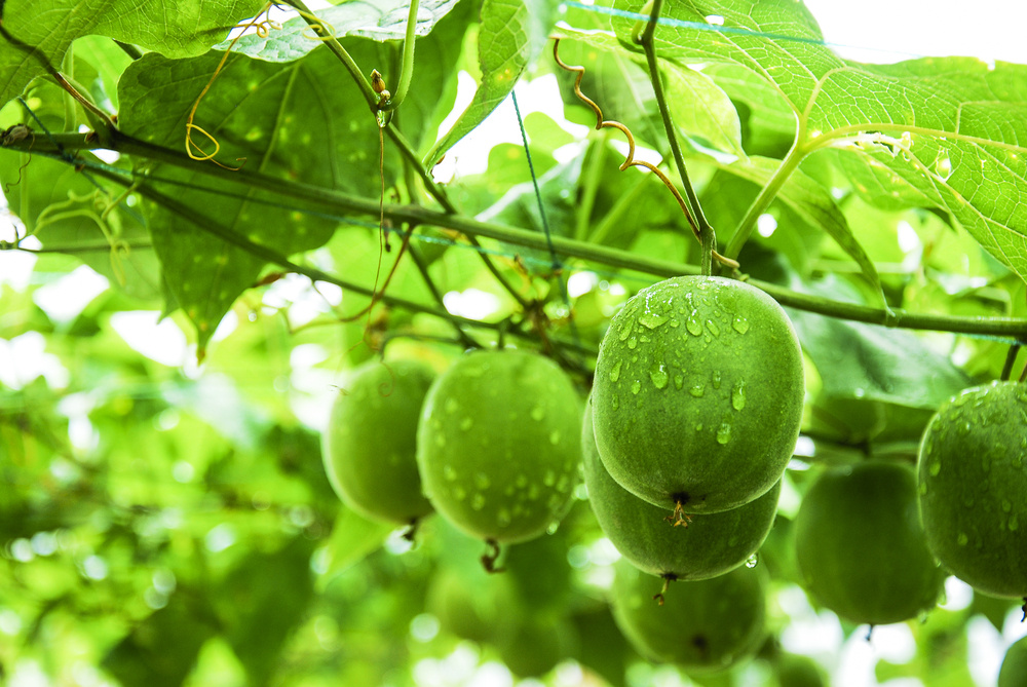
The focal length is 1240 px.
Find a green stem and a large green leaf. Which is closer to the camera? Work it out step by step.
Green stem: pixel (765, 199), depth ≈ 34.4 cm
Large green leaf: pixel (267, 144), depth ≈ 39.4 cm
Depths: 34.4 < 39.4
Closer: green stem
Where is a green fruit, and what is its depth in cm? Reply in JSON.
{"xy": [697, 393], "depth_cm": 28.7}
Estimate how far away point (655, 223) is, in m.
0.46
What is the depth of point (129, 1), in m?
0.32
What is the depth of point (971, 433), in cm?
34.8
